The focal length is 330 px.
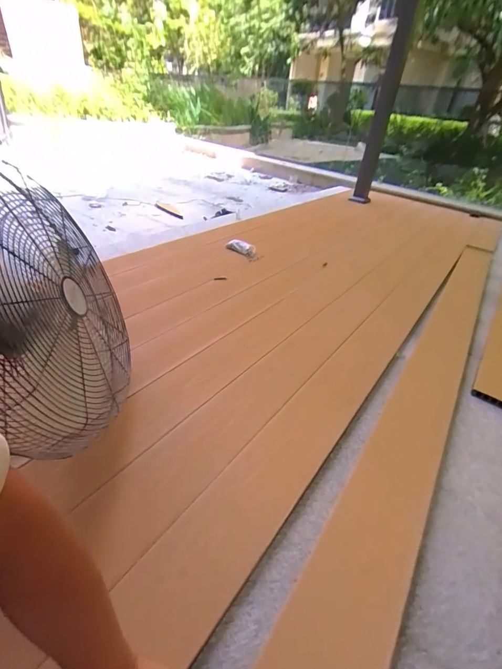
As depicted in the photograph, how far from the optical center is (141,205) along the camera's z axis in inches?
94.84

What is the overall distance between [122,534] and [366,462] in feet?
1.628

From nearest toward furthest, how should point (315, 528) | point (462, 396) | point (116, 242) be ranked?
point (315, 528)
point (462, 396)
point (116, 242)

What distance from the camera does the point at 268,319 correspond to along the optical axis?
1.143 m

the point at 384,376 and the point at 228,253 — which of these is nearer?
the point at 384,376

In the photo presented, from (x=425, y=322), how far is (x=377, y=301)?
18.7cm

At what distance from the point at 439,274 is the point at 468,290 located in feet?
0.488

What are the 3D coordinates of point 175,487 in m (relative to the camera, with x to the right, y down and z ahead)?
(-0.143, 0.288, 0.620)

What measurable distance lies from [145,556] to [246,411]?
1.154 ft

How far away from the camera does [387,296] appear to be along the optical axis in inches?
53.07

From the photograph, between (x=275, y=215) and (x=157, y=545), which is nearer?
(x=157, y=545)

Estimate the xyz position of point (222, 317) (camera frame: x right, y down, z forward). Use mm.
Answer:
(-97, -58, 1117)

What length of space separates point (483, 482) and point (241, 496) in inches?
20.93

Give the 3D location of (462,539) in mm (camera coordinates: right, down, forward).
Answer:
(395, 381, 612)

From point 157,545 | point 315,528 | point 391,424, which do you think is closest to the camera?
point 157,545

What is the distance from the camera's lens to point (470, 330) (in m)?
1.195

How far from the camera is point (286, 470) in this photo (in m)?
0.677

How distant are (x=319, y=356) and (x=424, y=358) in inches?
13.36

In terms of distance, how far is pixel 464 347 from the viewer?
1.104 meters

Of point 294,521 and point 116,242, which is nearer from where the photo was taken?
point 294,521

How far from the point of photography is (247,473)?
660 millimetres

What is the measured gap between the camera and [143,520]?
0.566m

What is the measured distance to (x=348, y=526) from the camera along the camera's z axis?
0.603m
